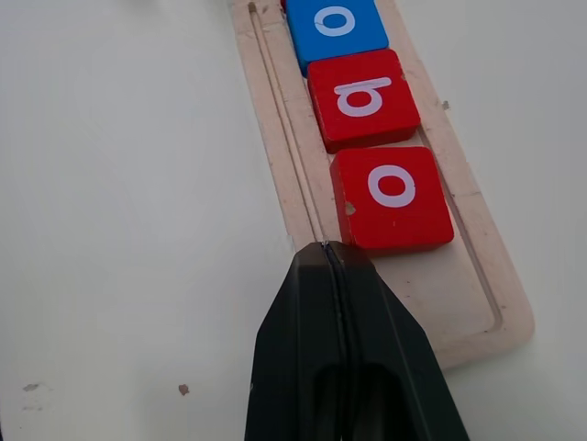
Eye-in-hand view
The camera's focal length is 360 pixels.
how far apart the wooden tray located at (276, 165) and the spot at pixel (252, 129)
[m] Answer in a sentence.
From the wooden tray located at (276, 165) to the spot at pixel (252, 129) it is 0.020 metres.
Which lies at a shorter distance from the camera: the spot at pixel (504, 277) or the spot at pixel (394, 322)? Answer in a sentence.
Of the spot at pixel (504, 277) and the spot at pixel (394, 322), the camera is closer to the spot at pixel (394, 322).
How far does the camera sit from the wooden tray located at (276, 165)? [m] Answer in a sentence.
As far as I can tell, the wooden tray located at (276, 165) is 0.127 metres from the camera.
Which is further off, the spot at pixel (347, 269) or the spot at pixel (252, 129)? Answer in a sentence.
Looking at the spot at pixel (347, 269) and the spot at pixel (252, 129), the one further back is the spot at pixel (252, 129).
Give me the range from the camera to the spot at pixel (485, 265). [m] Answer in a sentence.
The photo places the spot at pixel (485, 265) at a depth of 0.119 metres.
How far is the spot at pixel (315, 197) to the spot at pixel (394, 322)? [m] Answer in a sentence.
The real-world distance between the spot at pixel (315, 197) and the spot at pixel (394, 322) is approximately 0.064 metres.
